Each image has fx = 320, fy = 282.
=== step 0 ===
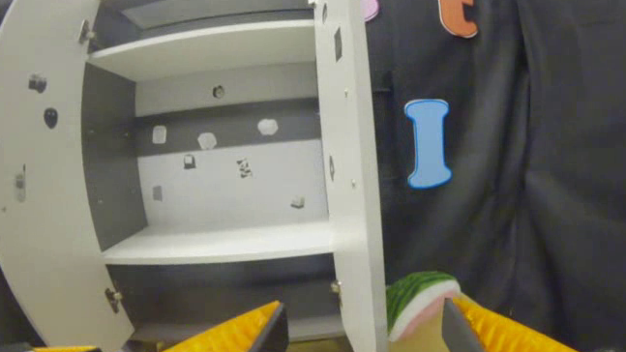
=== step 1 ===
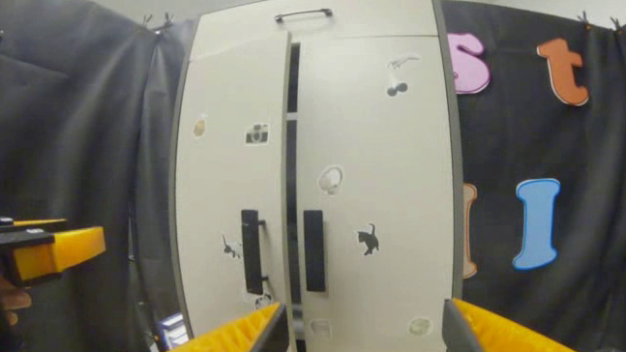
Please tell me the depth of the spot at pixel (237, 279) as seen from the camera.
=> 51.5 cm.
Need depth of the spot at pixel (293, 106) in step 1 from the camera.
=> 53.0 cm.
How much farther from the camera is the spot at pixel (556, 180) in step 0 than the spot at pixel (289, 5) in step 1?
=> 27.0 cm.
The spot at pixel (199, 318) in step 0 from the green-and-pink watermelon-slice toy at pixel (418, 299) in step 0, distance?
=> 55.8 cm.
